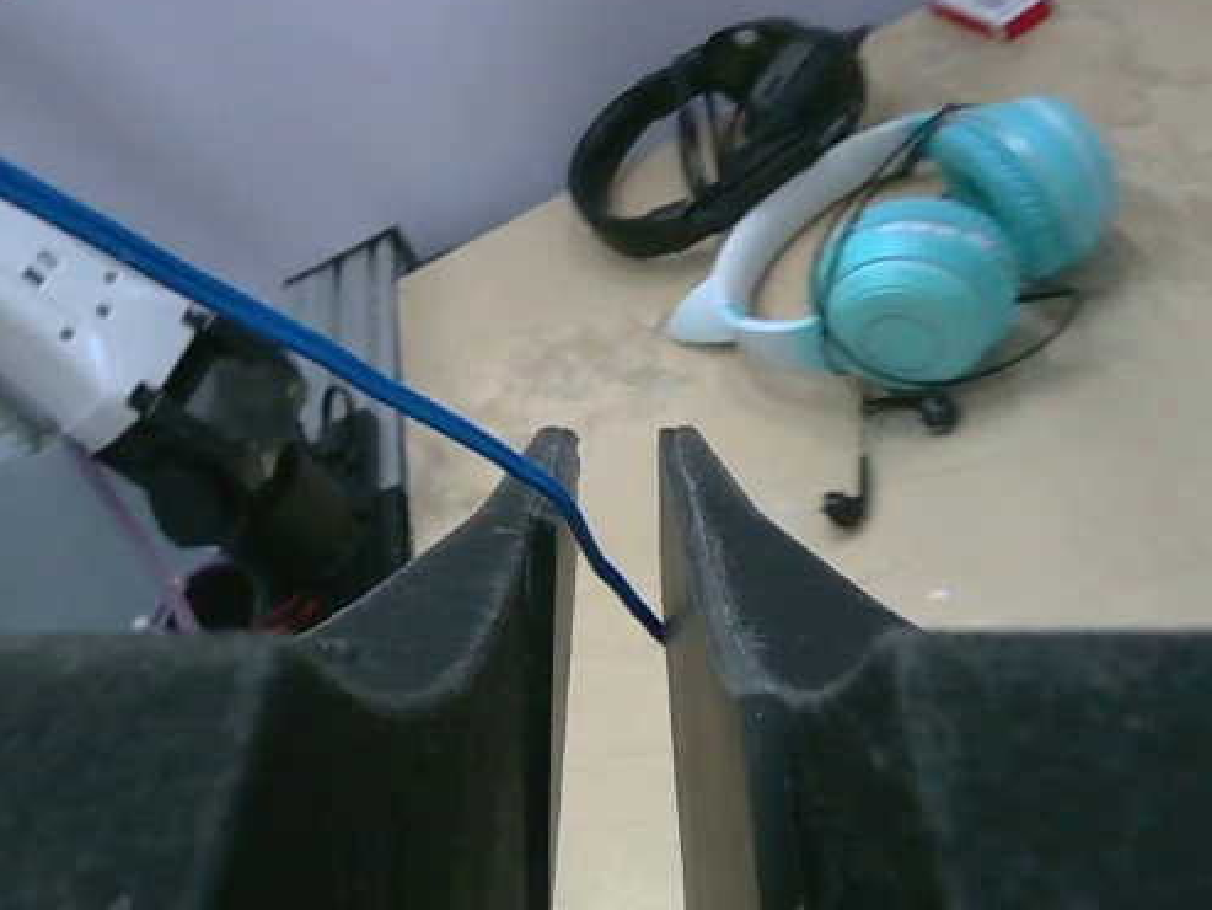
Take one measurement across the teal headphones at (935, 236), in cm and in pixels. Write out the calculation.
Real size ~ 17.1 cm
Opposite edges: (771, 360), (1085, 124)
Size in pixels = sqrt((1085 - 771)**2 + (360 - 124)**2) = 393 px
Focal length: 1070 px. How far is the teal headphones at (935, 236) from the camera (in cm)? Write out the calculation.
Depth = focal length * real size / size in pixels = 1070 * 17.1 / 393 = 46.6 cm
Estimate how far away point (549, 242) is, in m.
0.71
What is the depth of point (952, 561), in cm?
41.9
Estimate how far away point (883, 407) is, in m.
0.48
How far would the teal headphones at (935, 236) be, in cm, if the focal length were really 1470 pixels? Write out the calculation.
Depth = focal length * real size / size in pixels = 1470 * 17.1 / 393 = 64.0 cm
